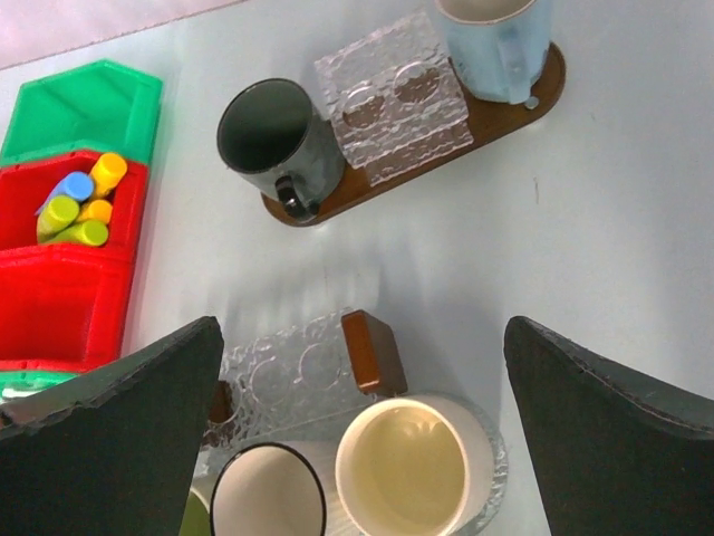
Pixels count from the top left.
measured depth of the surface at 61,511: 7 cm
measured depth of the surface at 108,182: 52 cm
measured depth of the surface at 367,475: 34 cm
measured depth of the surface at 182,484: 12 cm
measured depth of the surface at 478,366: 39 cm
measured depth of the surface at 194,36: 64 cm
